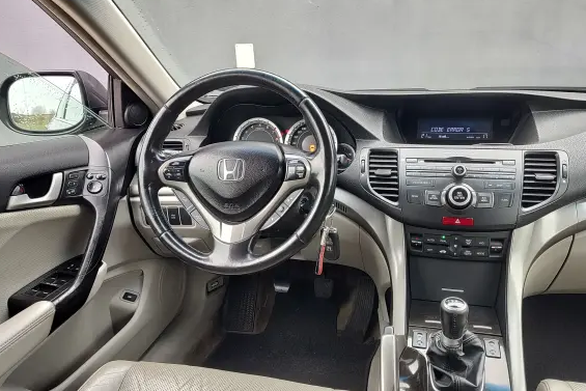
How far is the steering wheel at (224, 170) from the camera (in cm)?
82.3
